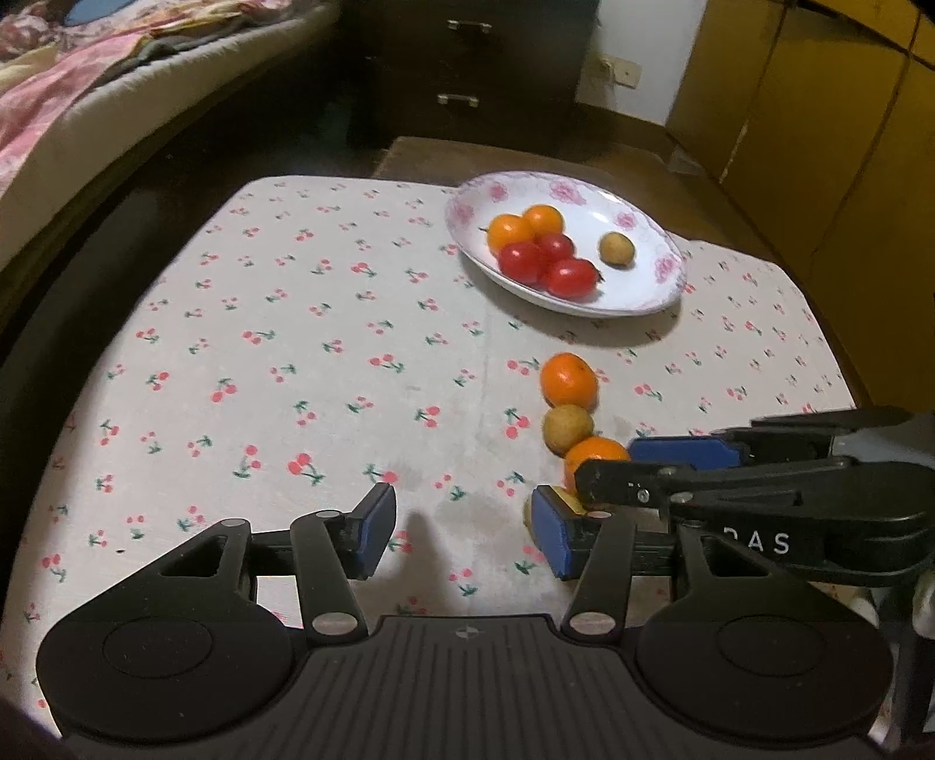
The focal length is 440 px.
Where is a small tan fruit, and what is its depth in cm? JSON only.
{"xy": [566, 425], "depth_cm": 21.0}
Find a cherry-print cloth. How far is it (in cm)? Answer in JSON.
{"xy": [319, 349], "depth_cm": 24.3}
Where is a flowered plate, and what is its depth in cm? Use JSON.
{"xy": [650, 283], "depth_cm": 30.7}
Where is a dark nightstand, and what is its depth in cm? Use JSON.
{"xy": [488, 72], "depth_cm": 81.3}
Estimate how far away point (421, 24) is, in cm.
70.9
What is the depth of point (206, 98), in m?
0.327
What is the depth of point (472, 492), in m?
0.206
